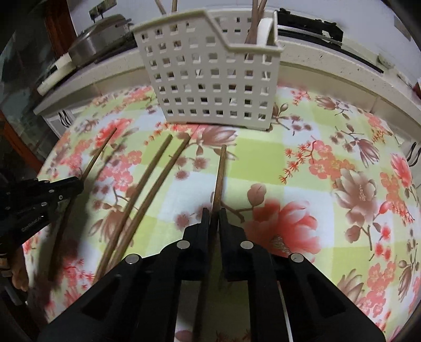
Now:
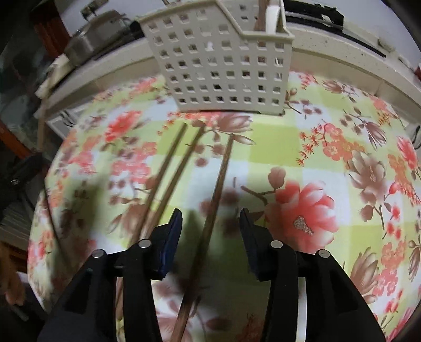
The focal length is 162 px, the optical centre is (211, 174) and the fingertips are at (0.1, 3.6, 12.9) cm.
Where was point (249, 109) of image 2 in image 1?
[235, 123]
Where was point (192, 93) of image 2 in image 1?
[179, 105]
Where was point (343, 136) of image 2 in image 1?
[332, 154]
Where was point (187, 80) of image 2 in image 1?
[175, 91]
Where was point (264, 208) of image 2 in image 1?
[240, 225]
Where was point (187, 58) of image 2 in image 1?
[175, 70]
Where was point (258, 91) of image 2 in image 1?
[244, 105]
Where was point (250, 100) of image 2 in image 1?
[236, 114]
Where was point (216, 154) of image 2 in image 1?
[197, 168]
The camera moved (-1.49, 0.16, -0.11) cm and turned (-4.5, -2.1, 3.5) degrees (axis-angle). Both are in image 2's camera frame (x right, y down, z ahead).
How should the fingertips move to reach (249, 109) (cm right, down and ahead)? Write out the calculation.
Same point in image 1: (235, 123)
Lens distortion: too large to triangulate
Estimated depth ≈ 18.8 cm
Right of the camera ≈ 4.7 cm
Down from the camera ≈ -8.2 cm
Offset = (right, down, depth) - fingertips = (4.7, -8.2, 18.8) - (0.1, 3.6, 12.9) = (4.6, -11.8, 5.9) cm
Between the fingers? no
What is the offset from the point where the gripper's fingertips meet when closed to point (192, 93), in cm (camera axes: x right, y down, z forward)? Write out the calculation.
Same point in image 1: (179, 105)
Lens distortion: small
With the camera's turn undone = (179, 105) rotated by (4.5, 2.1, -3.5) degrees = (179, 92)
Shift in x = 179 - 192 = -13 px
Pixels from centre = 179 - 211 = -32 px
Depth = (focal length * move right - pixels from centre * move ahead) / shift = (162 * (-1.49) - (-32) * (-0.11)) / (-13) = (-241.38 - 3.52) / (-13) = -244.9 / (-13) = 18.8 cm
Right of the camera ≈ -2.4 cm
Down from the camera ≈ -10.3 cm
Offset = (right, down, depth) - fingertips = (-2.4, -10.3, 18.8) - (0.1, 3.6, 12.9) = (-2.5, -13.9, 5.9) cm
Between the fingers? no
